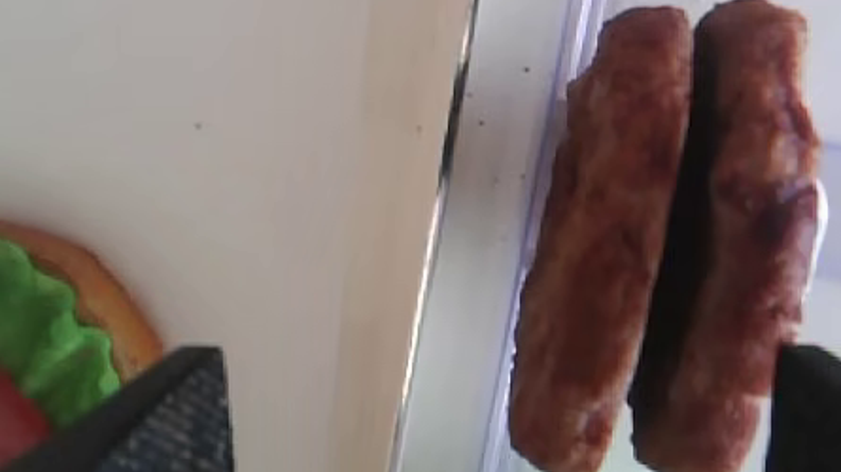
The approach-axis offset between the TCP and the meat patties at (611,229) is 2.4 cm.
